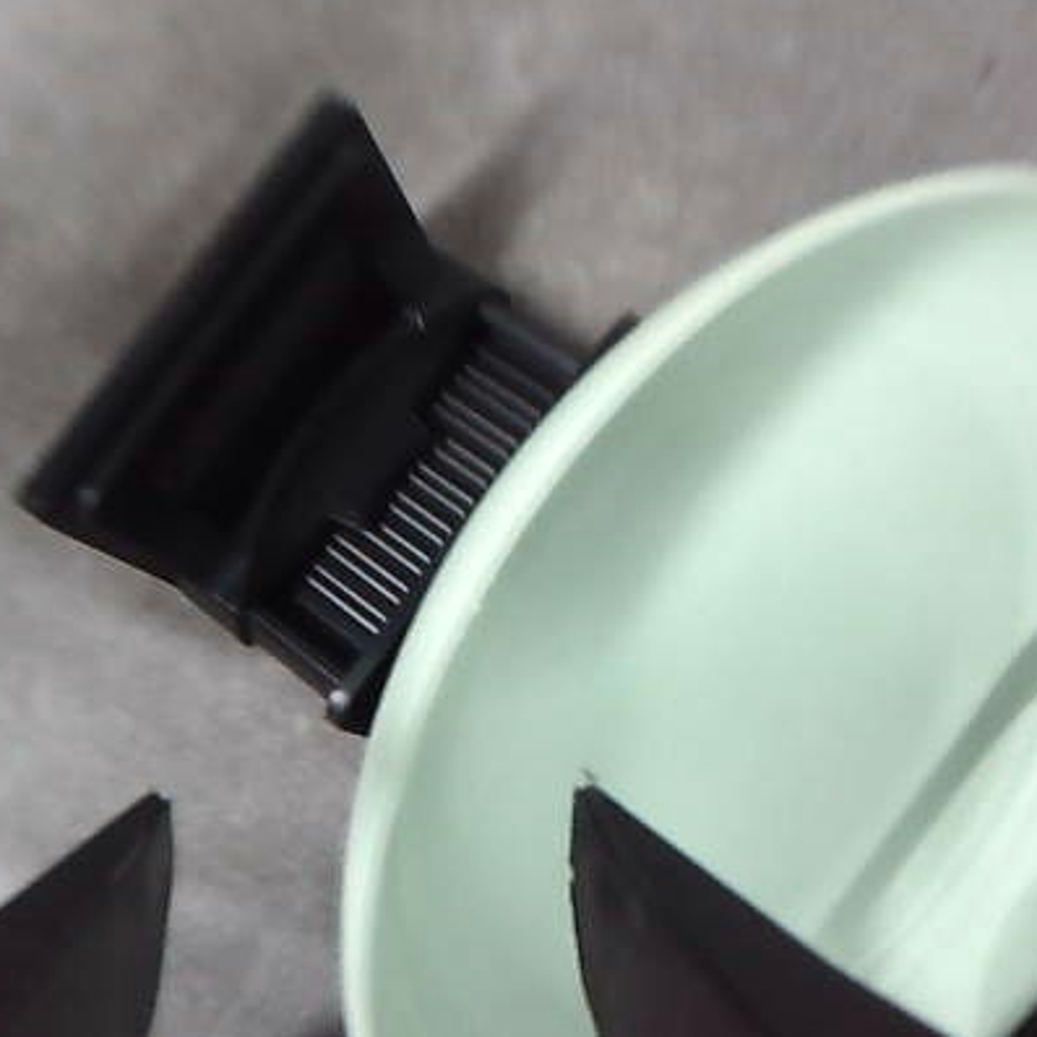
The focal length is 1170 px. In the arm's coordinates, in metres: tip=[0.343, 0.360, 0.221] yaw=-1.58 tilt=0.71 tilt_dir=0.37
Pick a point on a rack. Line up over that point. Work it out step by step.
Rack: at (264, 459)
Where the gripper would land: (495, 849)
Gap right in the image: about -0.069 m
Gap up in the image: about 0.095 m
Image right, in the arm's axes = (cos(yaw), sin(yaw)) = (cos(-1.58), sin(-1.58)) = (-0.009, -1.000)
Image up, in the arm's axes = (-sin(yaw), cos(yaw)) = (1.000, -0.009)
Move = gap right * image right + gap up * image up = -0.069 * (-0.009, -1.000) + 0.095 * (1.000, -0.009) = (0.096, 0.068) m
Target = tip + move = (0.343, 0.360) + (0.096, 0.068) = (0.439, 0.428) m
Length of the move = sqrt(0.096^2 + 0.068^2) = 0.118 m
Lined up before the move (within 0.02 m)? 0.118 >= 0.02, so no
